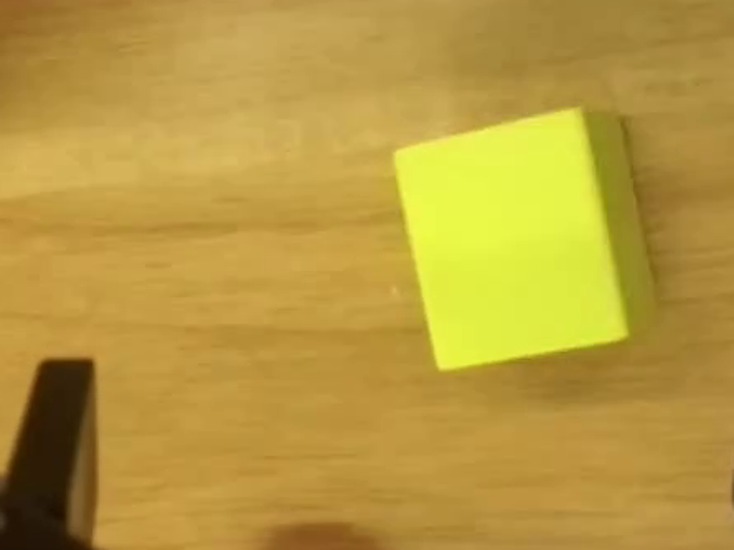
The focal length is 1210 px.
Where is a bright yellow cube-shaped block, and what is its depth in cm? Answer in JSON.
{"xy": [510, 189], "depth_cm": 17.5}
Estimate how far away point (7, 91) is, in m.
0.233
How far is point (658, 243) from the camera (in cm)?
19.7
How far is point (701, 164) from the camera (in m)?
0.194
